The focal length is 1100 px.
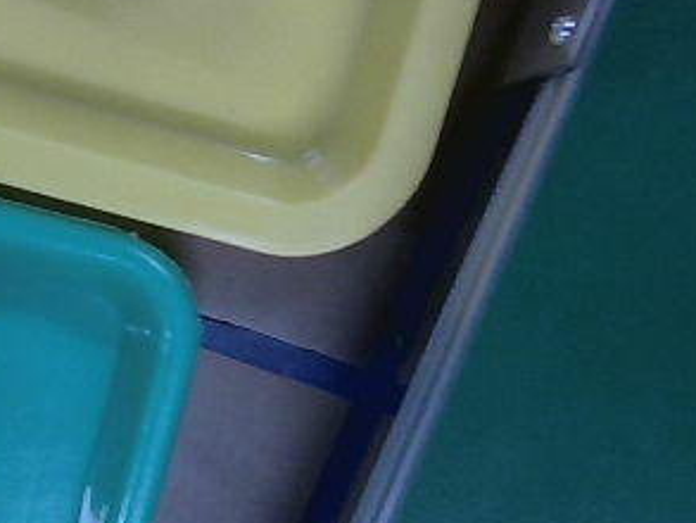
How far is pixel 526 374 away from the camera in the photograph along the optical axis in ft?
0.850

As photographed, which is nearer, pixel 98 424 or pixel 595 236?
pixel 595 236

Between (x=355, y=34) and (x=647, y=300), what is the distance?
4.31 inches

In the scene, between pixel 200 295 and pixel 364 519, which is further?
pixel 200 295

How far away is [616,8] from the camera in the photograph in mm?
252

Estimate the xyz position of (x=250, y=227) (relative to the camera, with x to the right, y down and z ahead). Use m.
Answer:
(-0.025, -0.009, 0.284)

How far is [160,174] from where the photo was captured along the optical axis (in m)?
0.280

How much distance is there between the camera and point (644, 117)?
0.256 meters

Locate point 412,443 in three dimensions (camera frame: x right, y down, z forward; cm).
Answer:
(1.5, 4.2, 25.9)

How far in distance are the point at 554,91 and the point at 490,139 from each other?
0.039 meters

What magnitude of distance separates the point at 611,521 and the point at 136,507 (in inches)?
4.80

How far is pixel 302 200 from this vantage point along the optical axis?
0.287 m

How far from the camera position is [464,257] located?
0.916 feet

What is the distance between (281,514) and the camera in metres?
0.325

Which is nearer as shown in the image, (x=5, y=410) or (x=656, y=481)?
(x=656, y=481)

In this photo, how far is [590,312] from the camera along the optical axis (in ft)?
0.851

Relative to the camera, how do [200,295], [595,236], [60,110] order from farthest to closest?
[200,295]
[60,110]
[595,236]

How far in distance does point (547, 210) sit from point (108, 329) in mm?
128

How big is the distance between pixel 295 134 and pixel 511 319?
0.292ft

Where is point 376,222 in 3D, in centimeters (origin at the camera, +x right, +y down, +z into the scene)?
(0.7, -1.0, 28.8)

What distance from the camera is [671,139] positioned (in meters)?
0.257

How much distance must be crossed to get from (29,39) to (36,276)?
6.5 centimetres

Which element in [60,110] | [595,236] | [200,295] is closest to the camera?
[595,236]
